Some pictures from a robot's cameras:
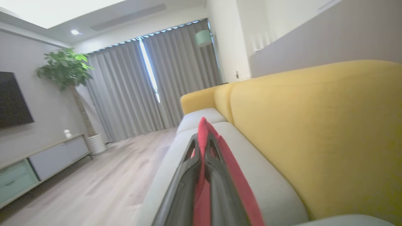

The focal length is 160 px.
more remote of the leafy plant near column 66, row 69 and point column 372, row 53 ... The leafy plant near column 66, row 69.
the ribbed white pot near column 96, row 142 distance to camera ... 2.84 m.
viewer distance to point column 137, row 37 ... 3.16 m.
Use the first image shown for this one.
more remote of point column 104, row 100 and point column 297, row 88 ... Point column 104, row 100.
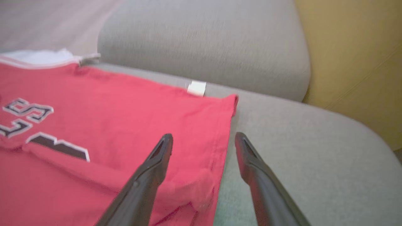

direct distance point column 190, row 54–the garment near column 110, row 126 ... 0.25 m.
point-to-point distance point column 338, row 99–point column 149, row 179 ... 0.42 m.
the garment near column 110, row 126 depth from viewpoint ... 0.21 m.
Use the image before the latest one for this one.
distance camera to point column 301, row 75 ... 0.50 m.
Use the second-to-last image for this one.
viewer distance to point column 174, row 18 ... 3.09 m.
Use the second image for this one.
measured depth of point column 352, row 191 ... 0.19 m.
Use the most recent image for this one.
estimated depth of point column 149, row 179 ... 0.07 m.
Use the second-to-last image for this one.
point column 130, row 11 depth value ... 2.71 m.
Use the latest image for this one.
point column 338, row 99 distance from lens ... 0.33 m.
